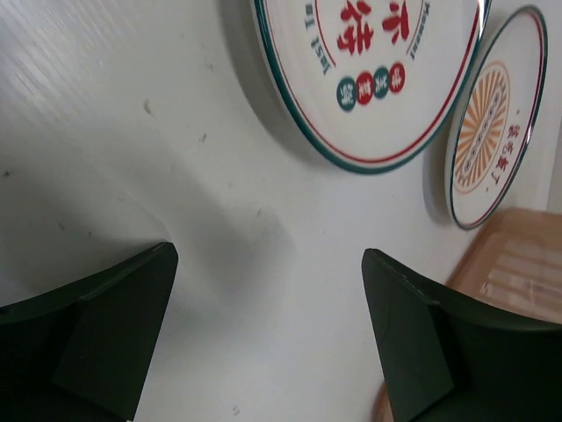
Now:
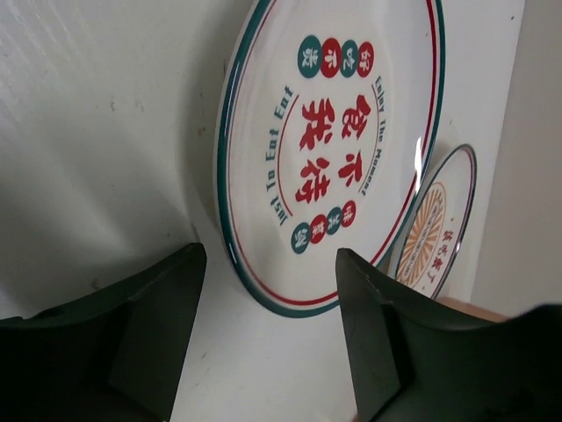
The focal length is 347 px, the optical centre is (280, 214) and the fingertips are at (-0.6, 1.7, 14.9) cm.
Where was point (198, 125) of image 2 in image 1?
out of view
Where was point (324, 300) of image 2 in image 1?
[378, 162]
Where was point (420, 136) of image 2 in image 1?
out of view
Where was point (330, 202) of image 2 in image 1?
[376, 59]
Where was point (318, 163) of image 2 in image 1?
[358, 6]
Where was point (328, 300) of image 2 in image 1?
[383, 162]
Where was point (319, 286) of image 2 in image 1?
[371, 149]
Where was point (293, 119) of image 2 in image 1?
out of view
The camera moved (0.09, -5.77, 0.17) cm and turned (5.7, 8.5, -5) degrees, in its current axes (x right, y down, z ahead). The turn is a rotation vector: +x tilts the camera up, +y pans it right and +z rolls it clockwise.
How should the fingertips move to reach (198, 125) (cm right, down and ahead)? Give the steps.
In image 1: out of view, so can't triangulate
Estimated depth ~ 13.2 cm
Right of the camera = (x - centre x) * depth / focal length = (198 - 280) * 13.2 / 347 = -3.1 cm
Down from the camera = (y - centre y) * depth / focal length = (125 - 214) * 13.2 / 347 = -3.4 cm
From the fingertips = (right, down, depth) - fingertips = (-3.1, -3.4, 13.2) - (-0.6, 1.7, 14.9) = (-2.5, -5.1, -1.7) cm
Would the fingertips close on that exact spot? no
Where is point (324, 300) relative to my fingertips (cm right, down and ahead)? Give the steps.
In image 1: (378, 162)
Lens distortion: small
With the camera's turn undone = (378, 162) rotated by (-5.7, -8.5, 5) degrees = (326, 204)
Shift in y = 204 - 300 = -96 px
Pixels from centre = 204 - 214 = -10 px
Depth = (focal length * move down - pixels from centre * move ahead) / shift = (347 * (-5.77) - (-10) * 0.17) / (-96) = (-2002.19 - (-1.7)) / (-96) = -2000.49 / (-96) = 20.8 cm
Right of the camera = (x - centre x) * depth / focal length = (324 - 280) * 20.8 / 347 = 2.6 cm
Down from the camera = (y - centre y) * depth / focal length = (300 - 214) * 20.8 / 347 = 5.2 cm
From the fingertips = (right, down, depth) - fingertips = (2.6, 5.2, 20.8) - (-0.6, 1.7, 14.9) = (3.2, 3.5, 5.9) cm
Would the fingertips close on that exact spot? no
